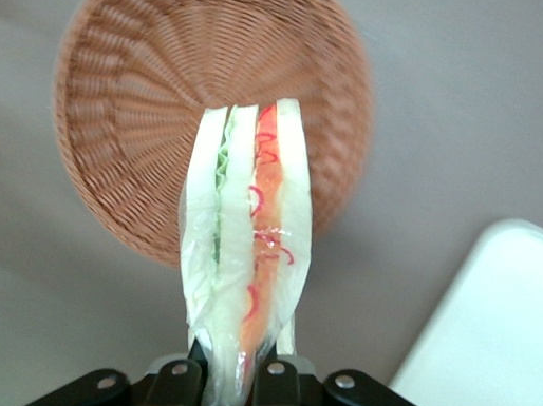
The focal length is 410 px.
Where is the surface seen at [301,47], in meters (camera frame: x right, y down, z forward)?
(0.028, -0.144, 0.380)

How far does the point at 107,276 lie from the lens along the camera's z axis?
1.541 ft

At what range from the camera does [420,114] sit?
389mm

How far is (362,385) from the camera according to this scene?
106 millimetres

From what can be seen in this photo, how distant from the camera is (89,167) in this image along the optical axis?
0.401m

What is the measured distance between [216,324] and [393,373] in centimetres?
37.3

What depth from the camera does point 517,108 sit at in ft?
1.234

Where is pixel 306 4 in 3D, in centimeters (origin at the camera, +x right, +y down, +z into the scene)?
(2.9, -16.5, 33.9)

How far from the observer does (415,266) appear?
0.416 m

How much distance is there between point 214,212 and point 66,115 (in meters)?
0.300

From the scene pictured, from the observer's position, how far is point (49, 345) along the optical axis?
498 millimetres

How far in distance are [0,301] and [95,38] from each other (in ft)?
1.123

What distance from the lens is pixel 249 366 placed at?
12.3 cm

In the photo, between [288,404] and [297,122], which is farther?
[297,122]

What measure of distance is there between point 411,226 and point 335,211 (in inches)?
3.93

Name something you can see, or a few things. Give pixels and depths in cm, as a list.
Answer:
- sandwich (247,242): 14.6 cm

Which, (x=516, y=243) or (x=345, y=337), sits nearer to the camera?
(x=516, y=243)

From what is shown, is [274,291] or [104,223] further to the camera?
[104,223]
